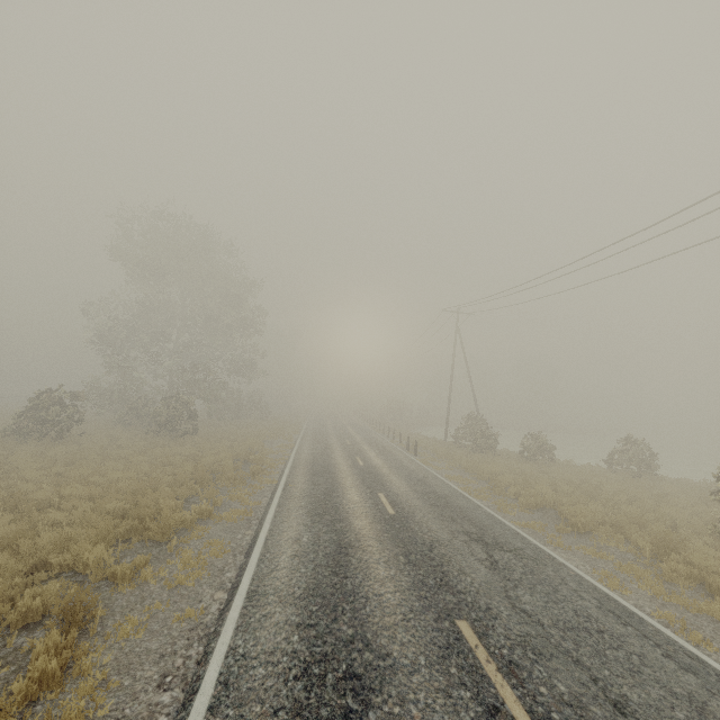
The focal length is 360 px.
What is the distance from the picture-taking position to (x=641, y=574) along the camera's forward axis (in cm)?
852

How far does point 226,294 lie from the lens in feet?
108

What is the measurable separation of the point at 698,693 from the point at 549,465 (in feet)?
63.7

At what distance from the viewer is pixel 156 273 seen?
29000 mm

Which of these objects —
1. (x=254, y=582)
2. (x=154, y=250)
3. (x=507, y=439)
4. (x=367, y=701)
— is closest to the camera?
(x=367, y=701)

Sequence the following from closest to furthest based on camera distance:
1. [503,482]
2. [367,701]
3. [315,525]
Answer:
[367,701] < [315,525] < [503,482]

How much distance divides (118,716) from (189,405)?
72.3ft

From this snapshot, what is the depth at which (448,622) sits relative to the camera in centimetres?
575

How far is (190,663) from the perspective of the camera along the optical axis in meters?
4.90

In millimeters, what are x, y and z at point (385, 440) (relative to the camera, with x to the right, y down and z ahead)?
(2119, 6735, 30141)

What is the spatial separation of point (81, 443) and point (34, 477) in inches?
357

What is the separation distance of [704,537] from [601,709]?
33.5ft

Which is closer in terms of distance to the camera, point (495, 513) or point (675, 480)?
point (495, 513)

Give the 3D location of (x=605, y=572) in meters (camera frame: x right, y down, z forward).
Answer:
(5.65, 4.88, 8.28)

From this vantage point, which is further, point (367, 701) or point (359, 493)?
point (359, 493)

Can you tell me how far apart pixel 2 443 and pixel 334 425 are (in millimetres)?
26647

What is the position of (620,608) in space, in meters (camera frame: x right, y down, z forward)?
(4.87, 4.64, 6.73)

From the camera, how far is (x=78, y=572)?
6.89 m

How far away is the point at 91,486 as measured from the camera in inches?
436

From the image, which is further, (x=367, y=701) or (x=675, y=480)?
(x=675, y=480)

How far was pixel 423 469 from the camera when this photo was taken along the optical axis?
61.2ft
